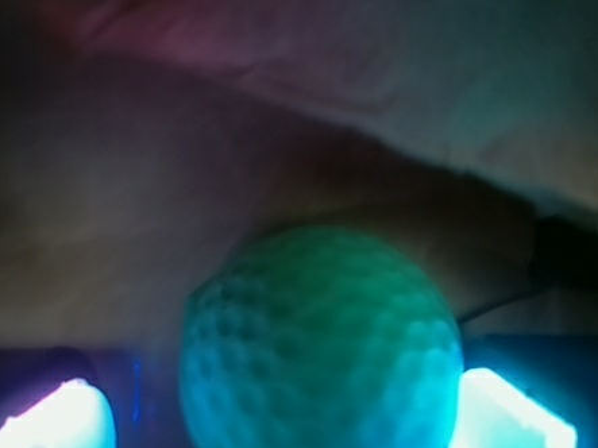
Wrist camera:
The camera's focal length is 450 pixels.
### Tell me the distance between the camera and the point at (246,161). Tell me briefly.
Close to 0.072 m.

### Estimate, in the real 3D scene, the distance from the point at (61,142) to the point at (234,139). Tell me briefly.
Straight line: 0.026 m.

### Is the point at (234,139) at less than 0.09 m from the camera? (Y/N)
Y

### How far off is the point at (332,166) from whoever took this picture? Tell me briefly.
Estimated at 0.077 m.

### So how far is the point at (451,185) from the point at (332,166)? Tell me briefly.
Close to 0.023 m.

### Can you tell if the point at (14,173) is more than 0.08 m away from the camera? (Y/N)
N

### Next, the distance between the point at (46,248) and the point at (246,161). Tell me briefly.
Roughly 0.034 m.

